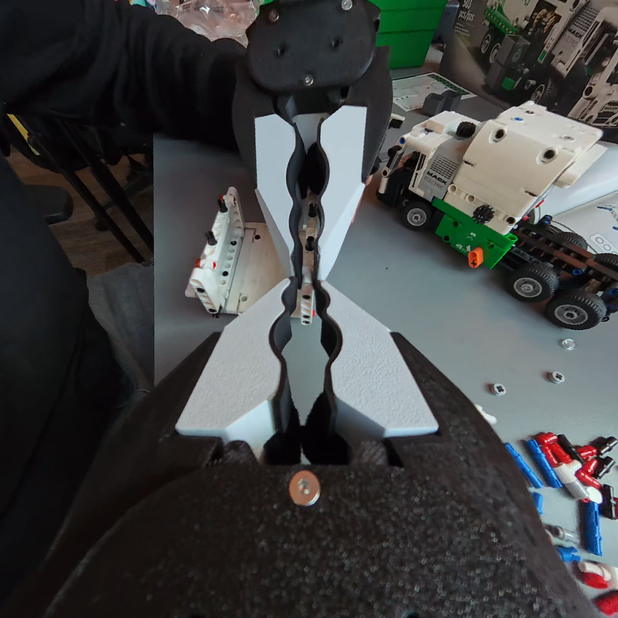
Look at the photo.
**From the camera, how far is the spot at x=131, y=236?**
1.249 m

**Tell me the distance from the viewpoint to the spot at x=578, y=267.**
0.191 m

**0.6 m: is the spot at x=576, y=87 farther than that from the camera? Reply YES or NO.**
NO

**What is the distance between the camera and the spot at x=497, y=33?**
0.381 m

